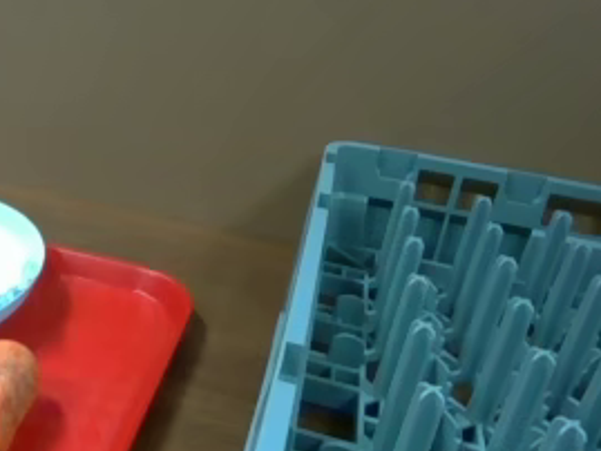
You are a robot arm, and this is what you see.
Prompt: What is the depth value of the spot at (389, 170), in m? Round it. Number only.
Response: 0.60

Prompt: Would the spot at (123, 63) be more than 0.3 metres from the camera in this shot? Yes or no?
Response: Yes.

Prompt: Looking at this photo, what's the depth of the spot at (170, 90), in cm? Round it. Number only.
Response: 60

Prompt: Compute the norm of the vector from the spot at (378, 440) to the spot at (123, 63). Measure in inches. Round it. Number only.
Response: 15

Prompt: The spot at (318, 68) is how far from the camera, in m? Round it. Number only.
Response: 0.58

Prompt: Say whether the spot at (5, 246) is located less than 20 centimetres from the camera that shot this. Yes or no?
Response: No.

